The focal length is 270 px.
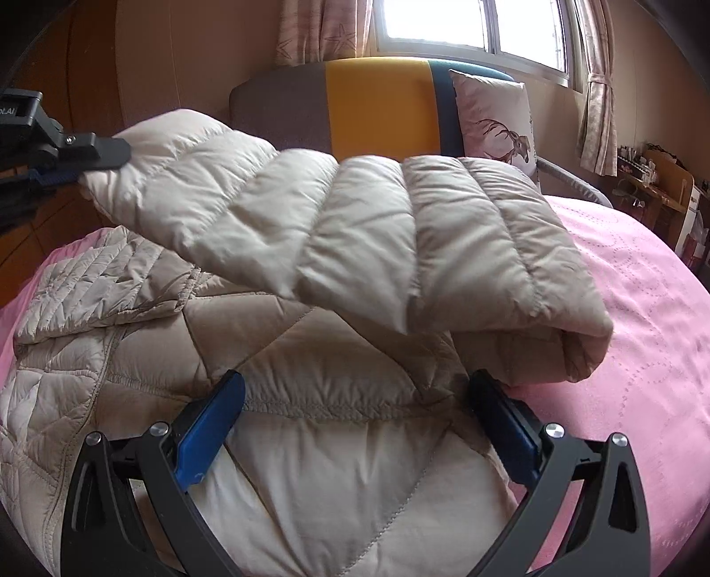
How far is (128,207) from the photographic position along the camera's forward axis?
81 mm

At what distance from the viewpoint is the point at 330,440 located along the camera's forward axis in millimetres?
98

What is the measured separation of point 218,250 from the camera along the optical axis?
8.5 centimetres

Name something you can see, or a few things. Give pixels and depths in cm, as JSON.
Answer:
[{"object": "deer-print pillow", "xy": [493, 116], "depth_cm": 68.6}, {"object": "lifted sleeve", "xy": [355, 231], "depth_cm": 9.4}]

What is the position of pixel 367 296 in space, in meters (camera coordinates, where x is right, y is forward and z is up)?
(0.005, 0.084, 0.001)

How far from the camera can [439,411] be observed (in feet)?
0.335

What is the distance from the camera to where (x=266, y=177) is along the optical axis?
111mm

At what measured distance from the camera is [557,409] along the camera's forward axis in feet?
0.412

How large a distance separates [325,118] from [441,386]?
3.225 feet

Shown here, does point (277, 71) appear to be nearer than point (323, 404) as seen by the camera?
No

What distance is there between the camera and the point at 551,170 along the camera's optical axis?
73.6cm

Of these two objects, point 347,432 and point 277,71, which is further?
point 277,71

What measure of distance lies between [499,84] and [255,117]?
90.2 centimetres

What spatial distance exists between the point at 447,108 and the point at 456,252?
3.245 ft

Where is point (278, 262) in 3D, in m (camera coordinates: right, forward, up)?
(-0.024, 0.087, 0.012)

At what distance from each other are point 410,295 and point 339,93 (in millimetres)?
997

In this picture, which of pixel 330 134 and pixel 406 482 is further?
pixel 330 134

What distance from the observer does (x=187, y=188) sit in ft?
0.304
